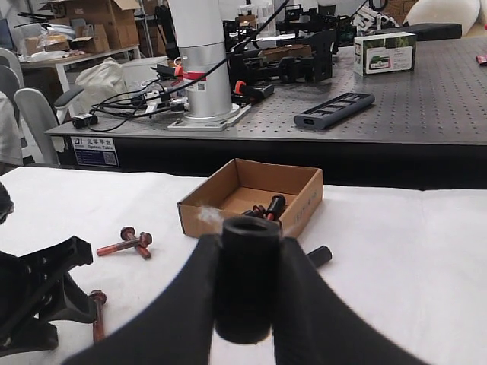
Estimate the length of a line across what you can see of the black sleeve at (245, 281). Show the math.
Physical span ≈ 3.7 cm
Endpoints: (239, 344), (253, 217)
Span in the image = √((253 - 239)² + (344 - 217)²) = 128 px
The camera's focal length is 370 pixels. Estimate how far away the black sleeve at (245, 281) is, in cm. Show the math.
Depth = focal length · physical span / span in the image = 370 · 3.7 / 128 = 10.7 cm
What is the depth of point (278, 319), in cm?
9.1
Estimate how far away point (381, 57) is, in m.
1.031
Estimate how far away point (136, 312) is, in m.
0.385
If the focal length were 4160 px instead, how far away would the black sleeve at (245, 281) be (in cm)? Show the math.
Depth = focal length · physical span / span in the image = 4160 · 3.7 / 128 = 120.2 cm
